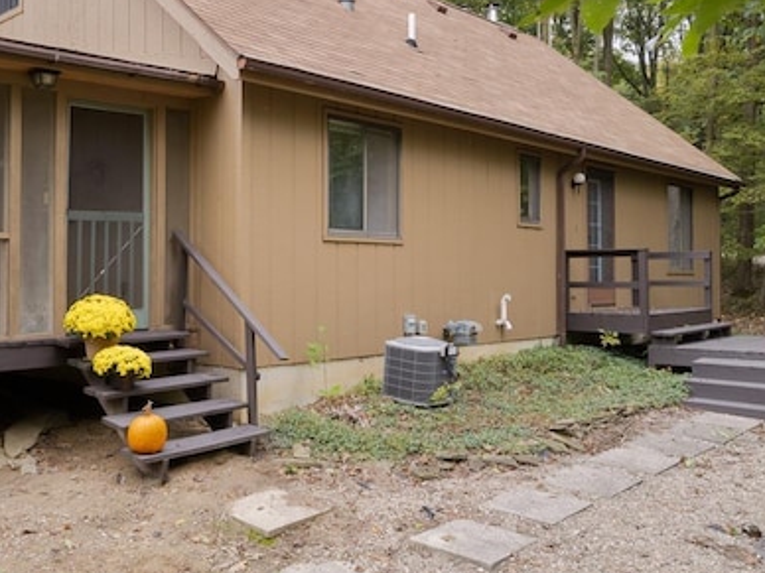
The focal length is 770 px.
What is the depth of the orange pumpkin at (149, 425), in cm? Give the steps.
Endpoints: (150, 401), (150, 455)
Physical size ≈ 34.1 cm
Size in pixels = 455 - 401 = 54 px
Distance = focal length · physical size / size in pixels = 770 · 34.1 / 54 = 486.2 cm
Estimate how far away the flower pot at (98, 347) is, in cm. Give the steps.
Endpoints: (83, 343), (118, 342)
Physical size ≈ 25.4 cm
Size in pixels = √((118 - 83)² + (343 - 342)²) = 35 px
Distance = focal length · physical size / size in pixels = 770 · 25.4 / 35 = 558.8 cm
